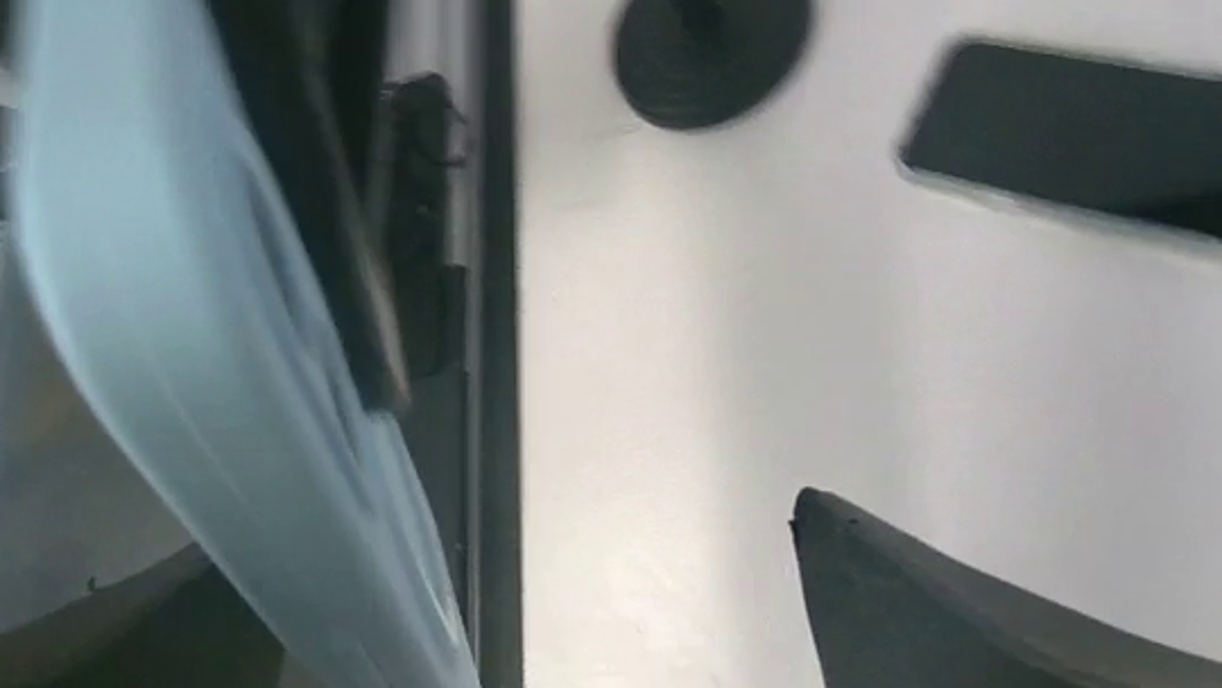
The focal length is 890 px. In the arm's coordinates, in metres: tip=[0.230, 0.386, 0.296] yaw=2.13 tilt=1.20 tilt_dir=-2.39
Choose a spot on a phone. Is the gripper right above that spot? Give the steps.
Phone: pixel (1062, 127)
Where the gripper would land: (834, 601)
Offset right in the image ≈ 0.117 m
Offset up in the image ≈ 0.197 m
Image right, in the arm's axes = (cos(yaw), sin(yaw)) = (cos(2.13), sin(2.13)) = (-0.531, 0.848)
Image up, in the arm's axes = (-sin(yaw), cos(yaw)) = (-0.848, -0.531)
Move = offset right · image right + offset up · image up = 0.117 · (-0.531, 0.848) + 0.197 · (-0.848, -0.531) = (-0.229, -0.005) m
New position = tip + move = (0.230, 0.386) + (-0.229, -0.005) = (0.001, 0.381) m
Length of the move = √((-0.229)² + (-0.005)²) = 0.229 m
Lined up (within 0.02 m)? 0.229 ≥ 0.02, so no
